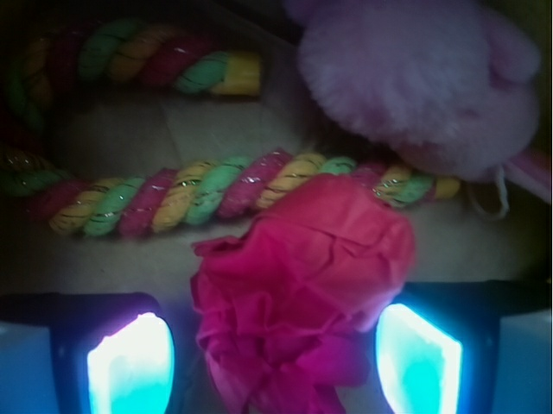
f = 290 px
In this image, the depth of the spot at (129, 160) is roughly ninety-five millimetres.
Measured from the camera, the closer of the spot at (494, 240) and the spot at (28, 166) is the spot at (28, 166).
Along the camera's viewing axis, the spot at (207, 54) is eighty-one millimetres out.
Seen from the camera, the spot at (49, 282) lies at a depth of ninety-five millimetres.
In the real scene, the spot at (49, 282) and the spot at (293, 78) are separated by one hundred eleven millimetres, point to point.
